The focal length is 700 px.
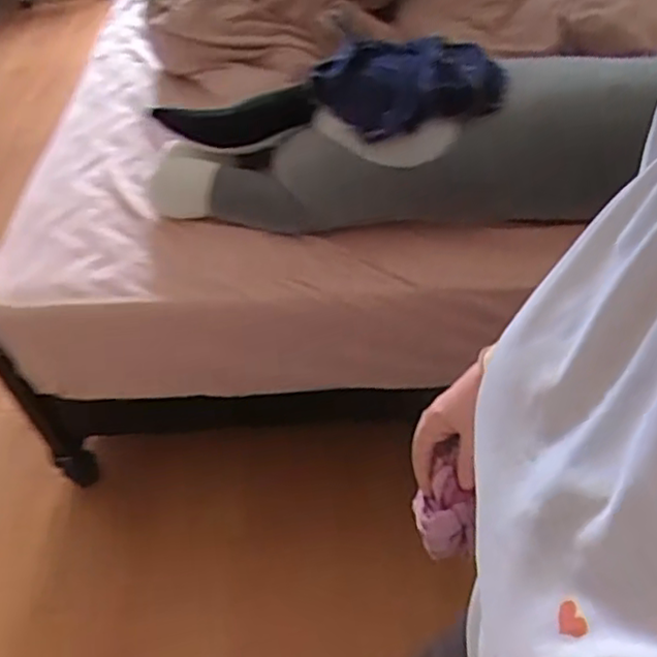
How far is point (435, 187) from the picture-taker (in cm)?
99.6

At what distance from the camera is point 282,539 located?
1.36 m

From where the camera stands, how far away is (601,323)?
277 millimetres

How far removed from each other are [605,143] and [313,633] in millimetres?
951

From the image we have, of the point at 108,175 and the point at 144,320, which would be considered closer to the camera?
the point at 144,320

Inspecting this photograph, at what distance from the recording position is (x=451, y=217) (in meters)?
1.01

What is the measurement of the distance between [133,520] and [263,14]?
101.3 cm

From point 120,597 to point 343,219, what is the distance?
0.84 m

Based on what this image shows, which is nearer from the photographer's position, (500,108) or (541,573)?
(541,573)

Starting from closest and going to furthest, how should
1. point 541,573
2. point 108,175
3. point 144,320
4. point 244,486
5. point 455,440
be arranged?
1. point 541,573
2. point 455,440
3. point 144,320
4. point 108,175
5. point 244,486

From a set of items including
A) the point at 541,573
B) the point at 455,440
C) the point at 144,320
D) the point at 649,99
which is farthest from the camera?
the point at 144,320

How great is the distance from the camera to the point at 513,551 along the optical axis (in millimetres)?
287

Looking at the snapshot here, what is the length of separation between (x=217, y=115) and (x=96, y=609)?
0.92 m

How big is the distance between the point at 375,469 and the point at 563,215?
2.020ft

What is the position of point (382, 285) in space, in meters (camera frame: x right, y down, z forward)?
(0.079, -0.063, 1.023)

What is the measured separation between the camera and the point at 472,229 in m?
1.02

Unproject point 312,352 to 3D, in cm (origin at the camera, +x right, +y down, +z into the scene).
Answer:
(-2.5, 3.8, 110.7)

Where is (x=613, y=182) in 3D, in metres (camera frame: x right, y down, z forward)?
(0.404, -0.208, 0.993)

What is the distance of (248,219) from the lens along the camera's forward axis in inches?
41.96

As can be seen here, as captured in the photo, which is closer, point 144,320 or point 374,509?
point 144,320

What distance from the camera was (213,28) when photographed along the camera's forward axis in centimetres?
133.6

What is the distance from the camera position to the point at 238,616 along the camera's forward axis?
1281mm

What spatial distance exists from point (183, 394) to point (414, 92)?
2.008 ft
